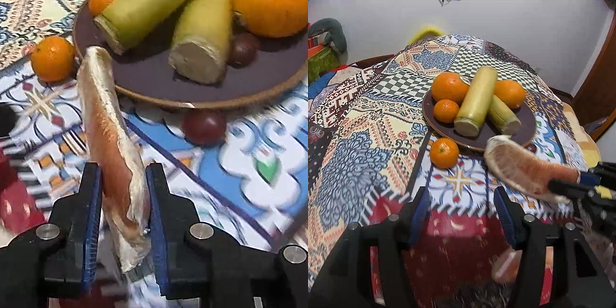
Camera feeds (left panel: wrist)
| the brown plate located at column 277, row 74 distance from the point at column 219, row 132 | 61 mm |
| estimated depth of the pink pomelo wedge located at column 111, row 148 | 118 mm |
| distance between the dark round fruit located at column 245, row 49 and the point at column 10, row 25 | 208 mm |
| the brown plate located at column 277, row 74 camera distance | 182 mm |
| depth of the point at column 10, row 25 | 243 mm |
| sensor-to-point at column 159, row 120 distance | 186 mm |
